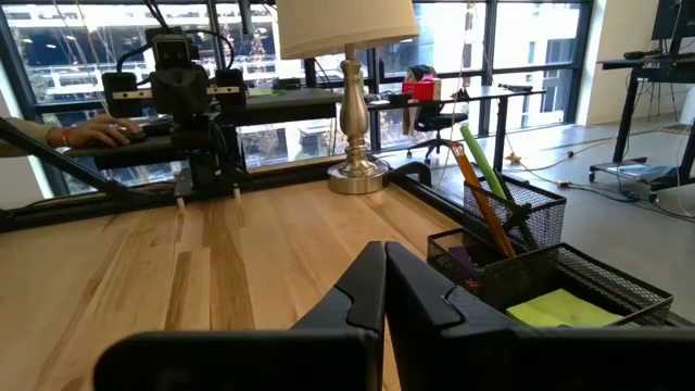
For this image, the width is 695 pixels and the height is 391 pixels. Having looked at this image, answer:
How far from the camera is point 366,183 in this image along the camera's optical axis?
684 millimetres

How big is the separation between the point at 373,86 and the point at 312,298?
3456 millimetres

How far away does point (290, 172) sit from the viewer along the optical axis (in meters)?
0.80

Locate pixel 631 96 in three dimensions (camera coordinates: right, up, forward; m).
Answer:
(2.179, 0.802, 2.773)

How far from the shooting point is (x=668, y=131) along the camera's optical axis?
12.973 feet

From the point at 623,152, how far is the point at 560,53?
2.08m

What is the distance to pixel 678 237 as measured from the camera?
2.07 metres

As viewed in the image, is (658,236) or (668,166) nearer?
(658,236)

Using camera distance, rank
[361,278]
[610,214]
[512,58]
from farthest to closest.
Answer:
1. [512,58]
2. [610,214]
3. [361,278]

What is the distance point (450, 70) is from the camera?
13.426 feet

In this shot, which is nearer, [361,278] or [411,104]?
[361,278]

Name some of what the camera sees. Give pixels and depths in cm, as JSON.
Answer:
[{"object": "small purple block", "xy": [462, 261], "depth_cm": 41.8}]

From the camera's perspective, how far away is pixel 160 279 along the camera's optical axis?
1.438 feet

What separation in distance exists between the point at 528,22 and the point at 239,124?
14.584 ft

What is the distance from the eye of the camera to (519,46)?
4.29 metres

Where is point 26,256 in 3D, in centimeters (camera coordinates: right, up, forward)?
(-47.8, -8.6, 51.0)

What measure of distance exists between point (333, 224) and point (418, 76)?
257.4cm

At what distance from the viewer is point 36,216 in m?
0.61
